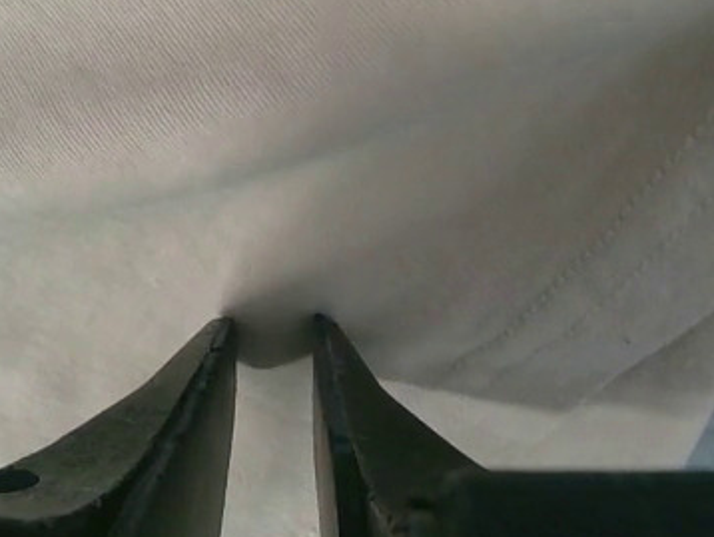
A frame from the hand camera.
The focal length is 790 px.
Q1. Distance the end effector must still advance to draw even with the tan cloth seen at <244, 26>? In cm, please. A rough figure will do.
A1. 2 cm

